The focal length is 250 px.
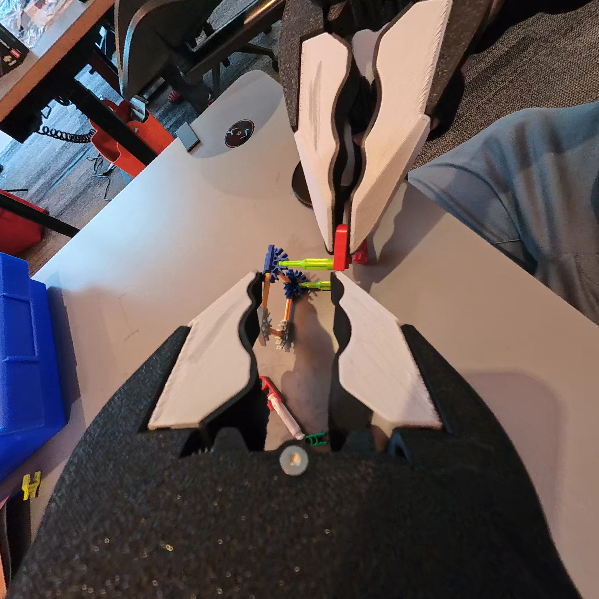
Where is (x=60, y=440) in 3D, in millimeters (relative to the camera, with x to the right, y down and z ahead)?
(-218, 129, 229)

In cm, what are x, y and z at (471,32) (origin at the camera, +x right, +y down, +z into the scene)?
(6.4, -10.0, 9.4)

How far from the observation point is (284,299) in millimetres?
187

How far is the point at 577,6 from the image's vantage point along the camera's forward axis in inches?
7.08

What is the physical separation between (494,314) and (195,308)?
8.33 inches

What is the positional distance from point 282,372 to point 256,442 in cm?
4.7

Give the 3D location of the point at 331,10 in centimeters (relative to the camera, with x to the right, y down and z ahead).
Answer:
(1.5, -13.3, 11.5)

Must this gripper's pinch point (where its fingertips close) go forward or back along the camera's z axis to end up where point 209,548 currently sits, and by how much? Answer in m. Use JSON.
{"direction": "back", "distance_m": 0.111}

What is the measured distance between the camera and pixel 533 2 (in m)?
0.162

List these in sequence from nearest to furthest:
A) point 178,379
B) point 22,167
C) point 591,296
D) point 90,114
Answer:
point 178,379 → point 591,296 → point 90,114 → point 22,167

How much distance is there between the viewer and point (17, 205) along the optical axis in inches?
37.34

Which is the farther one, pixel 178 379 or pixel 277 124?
pixel 277 124

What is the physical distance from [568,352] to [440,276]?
0.221ft

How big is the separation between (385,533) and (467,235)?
16.3 centimetres

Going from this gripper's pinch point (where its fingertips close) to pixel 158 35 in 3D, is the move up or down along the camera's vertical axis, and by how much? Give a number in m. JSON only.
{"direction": "up", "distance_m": 0.176}

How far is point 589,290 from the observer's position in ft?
0.750

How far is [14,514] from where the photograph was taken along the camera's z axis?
0.731 feet

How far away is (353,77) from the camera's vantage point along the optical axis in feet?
0.393

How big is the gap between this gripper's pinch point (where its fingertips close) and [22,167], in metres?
3.709

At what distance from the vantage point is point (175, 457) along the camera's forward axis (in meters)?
0.055

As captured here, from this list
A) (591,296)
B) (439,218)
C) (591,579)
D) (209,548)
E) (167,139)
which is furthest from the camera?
(167,139)

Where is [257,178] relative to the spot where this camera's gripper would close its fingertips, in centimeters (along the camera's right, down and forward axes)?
(-3.9, -9.6, 8.0)

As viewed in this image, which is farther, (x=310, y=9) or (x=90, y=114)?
(x=90, y=114)

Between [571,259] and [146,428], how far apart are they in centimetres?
35.8

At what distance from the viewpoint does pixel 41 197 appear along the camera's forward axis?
6.852 feet

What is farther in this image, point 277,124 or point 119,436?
point 277,124
